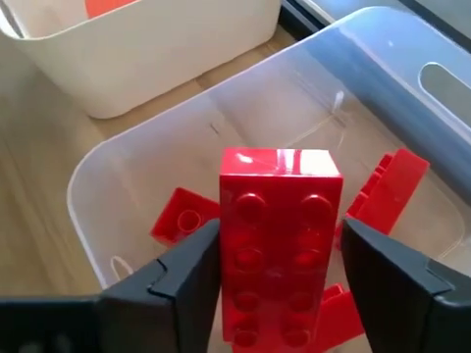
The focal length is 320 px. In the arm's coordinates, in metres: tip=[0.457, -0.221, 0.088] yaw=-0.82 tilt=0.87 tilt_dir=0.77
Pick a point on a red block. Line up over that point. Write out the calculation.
Red block: pixel (278, 244)
Spot straight below the gripper: (286, 231)
Gap right in the image ≈ -0.003 m
Gap up in the image ≈ -0.009 m
Image right, in the arm's axes = (cos(yaw), sin(yaw)) = (cos(-0.82), sin(-0.82)) = (0.682, -0.731)
Image up, in the arm's axes = (-sin(yaw), cos(yaw)) = (0.731, 0.682)
Move = gap right * image right + gap up * image up = -0.003 * (0.682, -0.731) + (-0.009) * (0.731, 0.682) = (-0.009, -0.004) m
Target = tip + move = (0.457, -0.221) + (-0.009, -0.004) = (0.448, -0.225) m
Distance to move = sqrt((-0.009)^2 + (-0.004)^2) = 0.010 m
Lined up before the move (within 0.02 m)? 0.010 < 0.02, so yes
